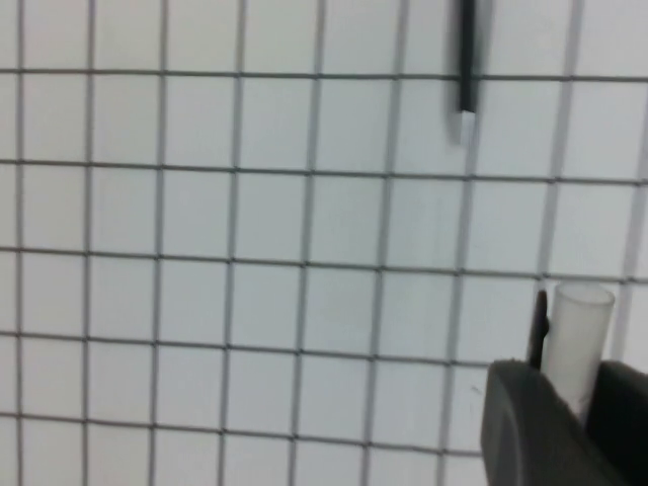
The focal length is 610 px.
What is the depth value of the whitish translucent cap @ (x=577, y=328) in inches?
4.4 in
Find the difference in distance from the camera, the spot at pixel (x=406, y=279) versus the spot at pixel (x=506, y=424). [inches]
9.0 in
How far does the camera sit from the spot at pixel (x=134, y=416) in inches?
13.7 in
Please compute the straight-line distance between the spot at pixel (x=406, y=279) and the whitish translucent cap @ (x=577, y=328). [inches]
8.1 in
Let me know the depth of the spot at pixel (x=452, y=427). [inches]
12.7 in
Between the spot at pixel (x=506, y=424) and the spot at pixel (x=134, y=416), how far is it in inches?
11.8 in
What is the depth value of the spot at pixel (x=91, y=456) in inches?
13.9 in
